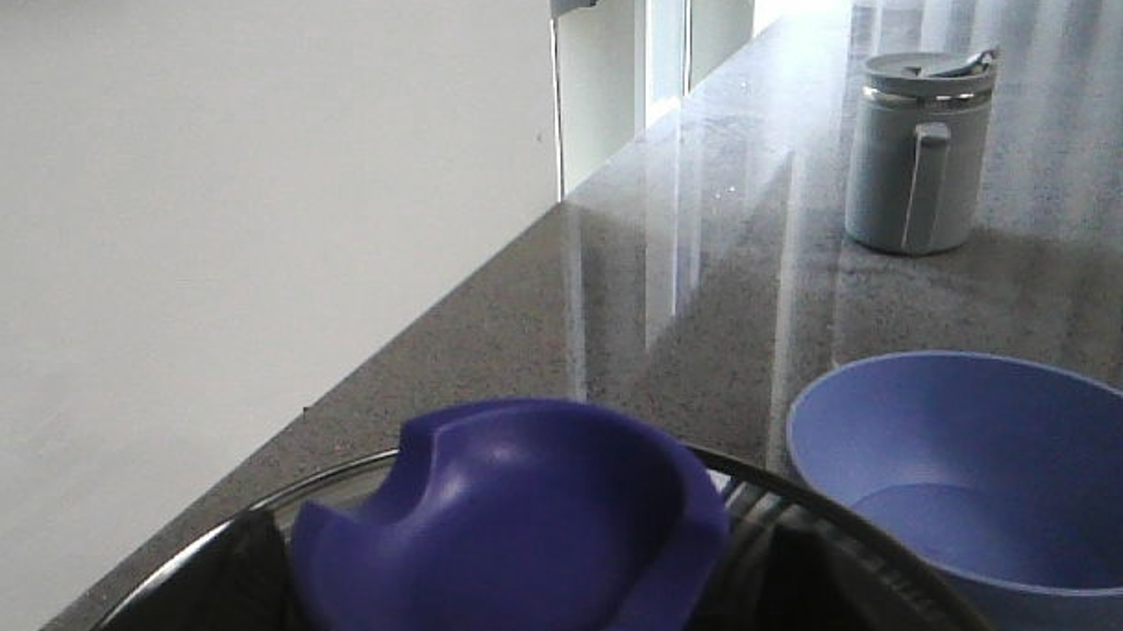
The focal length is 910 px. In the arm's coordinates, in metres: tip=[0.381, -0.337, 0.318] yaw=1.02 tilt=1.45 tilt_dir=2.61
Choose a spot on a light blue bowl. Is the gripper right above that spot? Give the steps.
Light blue bowl: pixel (985, 459)
Going straight down, the gripper lands at: (534, 625)
Offset right in the image: about 0.185 m
Offset up in the image: about 0.243 m
Image right, in the arm's axes = (cos(yaw), sin(yaw)) = (cos(1.02), sin(1.02)) = (0.523, 0.852)
Image up, in the arm's axes = (-sin(yaw), cos(yaw)) = (-0.852, 0.523)
Move = offset right * image right + offset up * image up = 0.185 * (0.523, 0.852) + 0.243 * (-0.852, 0.523) = (-0.110, 0.285) m
New position = tip + move = (0.381, -0.337) + (-0.110, 0.285) = (0.271, -0.052) m
Distance to move = sqrt((-0.110)^2 + 0.285^2) = 0.305 m
Lined up (within 0.02 m)? 0.305 >= 0.02, so no
